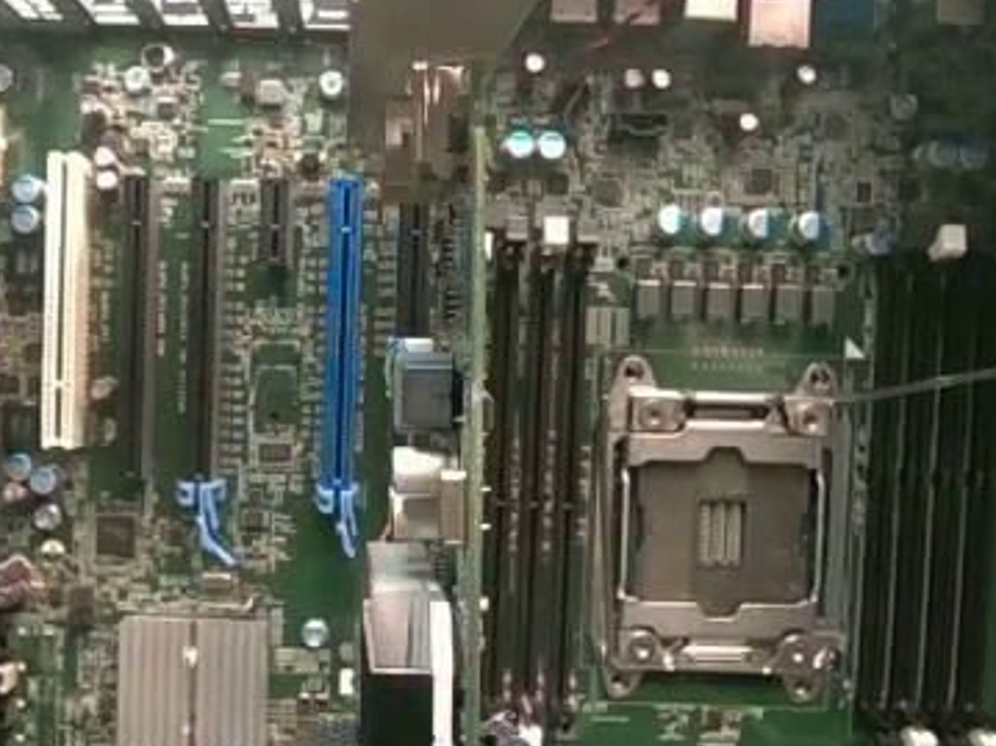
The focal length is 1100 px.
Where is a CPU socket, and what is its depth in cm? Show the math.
Location: (711, 483)
Opposite edges: (717, 392), (717, 672)
Span in the image = 672 − 392 = 280 px
Physical span ≈ 8.4 cm
Depth = focal length × physical span ÷ span in the image = 1100 × 8.4 ÷ 280 = 33.0 cm
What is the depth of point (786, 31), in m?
0.29
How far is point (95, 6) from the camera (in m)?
0.31
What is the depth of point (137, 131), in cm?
32.7
